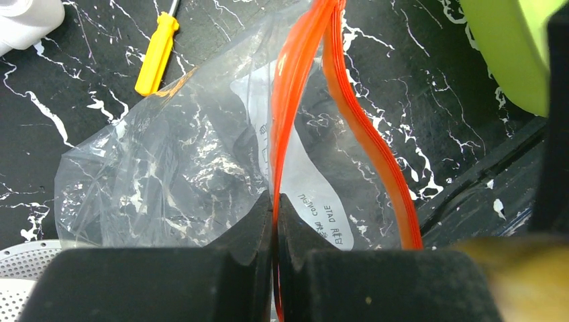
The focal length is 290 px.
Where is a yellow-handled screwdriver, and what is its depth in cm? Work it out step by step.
Location: (160, 45)
Edge pixels: (149, 44), (170, 51)
Size in the image = √((170 − 149)² + (51 − 44)²) = 22 px
Physical size ≈ 1.7 cm
Distance = focal length × physical size ÷ size in the image = 290 × 1.7 ÷ 22 = 22.4 cm
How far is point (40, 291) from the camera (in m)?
0.031
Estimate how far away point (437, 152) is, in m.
0.307
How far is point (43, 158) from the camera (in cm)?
24.9
